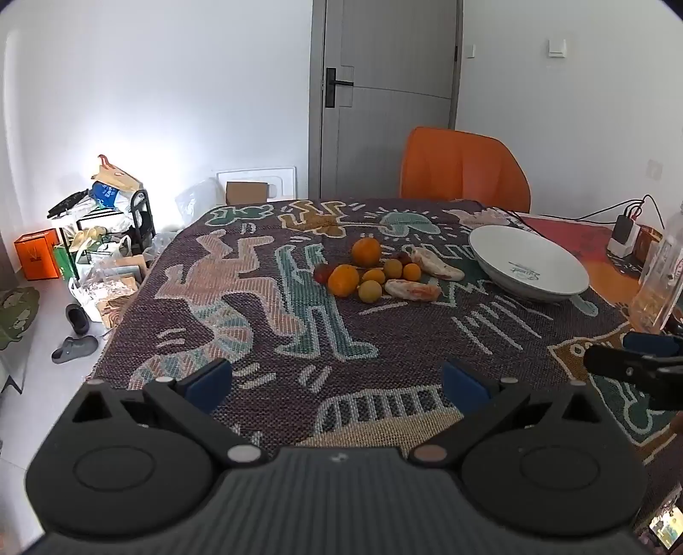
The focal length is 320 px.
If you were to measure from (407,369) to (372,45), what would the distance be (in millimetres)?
1799

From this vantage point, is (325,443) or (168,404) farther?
(325,443)

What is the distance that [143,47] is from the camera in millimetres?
1145

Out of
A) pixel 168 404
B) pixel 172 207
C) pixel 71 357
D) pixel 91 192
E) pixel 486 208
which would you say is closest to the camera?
pixel 168 404

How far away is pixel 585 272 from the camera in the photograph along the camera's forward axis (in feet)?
1.245

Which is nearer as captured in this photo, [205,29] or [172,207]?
[205,29]

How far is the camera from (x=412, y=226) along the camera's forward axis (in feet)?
1.812

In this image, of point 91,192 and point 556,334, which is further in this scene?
point 91,192

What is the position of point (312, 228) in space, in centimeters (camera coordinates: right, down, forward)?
(-4.4, -9.4, 52.5)

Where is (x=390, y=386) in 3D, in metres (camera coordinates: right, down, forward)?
(0.045, 0.088, 0.265)

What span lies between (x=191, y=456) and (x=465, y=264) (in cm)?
45.6

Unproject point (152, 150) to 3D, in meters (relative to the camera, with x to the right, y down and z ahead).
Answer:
(-1.094, -0.784, 1.505)

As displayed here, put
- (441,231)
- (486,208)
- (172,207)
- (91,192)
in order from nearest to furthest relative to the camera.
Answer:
(441,231), (486,208), (91,192), (172,207)

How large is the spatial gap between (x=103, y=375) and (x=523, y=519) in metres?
0.336

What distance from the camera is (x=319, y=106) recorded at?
5.103 ft

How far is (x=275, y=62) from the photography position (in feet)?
4.533

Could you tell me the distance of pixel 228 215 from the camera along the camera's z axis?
57.1 cm

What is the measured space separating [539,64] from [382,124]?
0.975m

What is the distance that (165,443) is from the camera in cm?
5.6

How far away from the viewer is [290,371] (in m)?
0.274

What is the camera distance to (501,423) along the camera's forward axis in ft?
0.224

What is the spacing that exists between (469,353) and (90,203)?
6.543 feet

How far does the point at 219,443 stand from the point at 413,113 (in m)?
1.956
